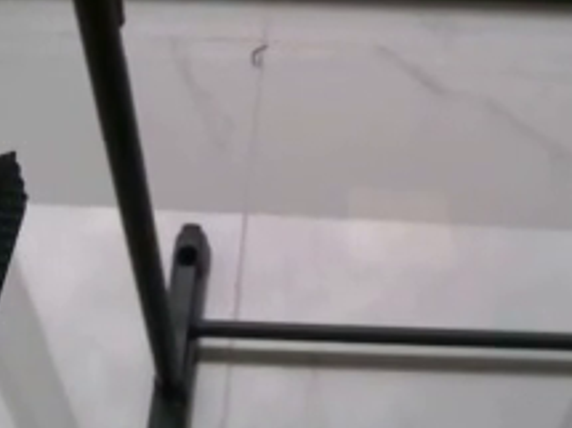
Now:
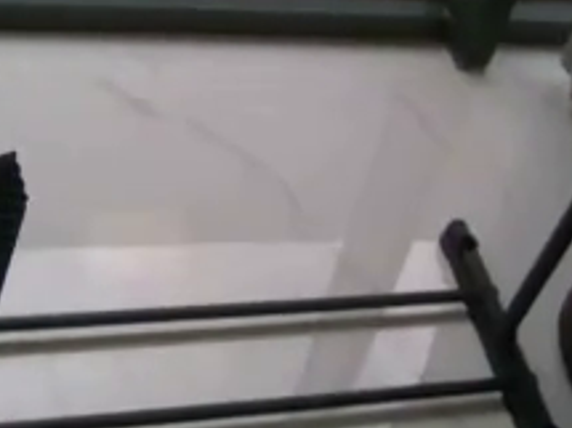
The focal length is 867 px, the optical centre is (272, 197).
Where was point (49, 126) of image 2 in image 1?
[323, 99]
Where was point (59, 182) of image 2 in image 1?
[332, 165]
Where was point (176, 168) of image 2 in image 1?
[467, 157]
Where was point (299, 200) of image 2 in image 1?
out of view
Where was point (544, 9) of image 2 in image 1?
out of view
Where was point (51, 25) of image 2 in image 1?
out of view
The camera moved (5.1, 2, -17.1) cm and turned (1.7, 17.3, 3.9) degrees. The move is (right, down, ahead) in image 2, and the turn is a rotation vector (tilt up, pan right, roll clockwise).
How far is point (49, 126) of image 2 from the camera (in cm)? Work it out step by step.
Same point in image 1: (323, 99)
Lens distortion: small
With the camera's turn undone = (323, 99) rotated by (-1.7, -17.3, -3.9) degrees = (51, 128)
Parallax in x = 51 − 49 = 2 px, too small to triangulate
Depth by eye ≈ 132.5 cm
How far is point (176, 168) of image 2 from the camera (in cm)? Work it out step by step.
Same point in image 1: (467, 157)
Lens distortion: small
With the camera's turn undone = (467, 157) rotated by (-1.7, -17.3, -3.9) degrees = (200, 179)
Parallax in x = 200 − 176 = 24 px
Pixels from centre = 200 − 272 = -72 px
Depth = (focal length × move right − pixels from centre × move ahead) / parallax = (867 × 5.1 − (-72) × (-17.1)) / 24 = (4421.7 − 1231.2) / 24 = 3190.5 / 24 = 132.9 cm
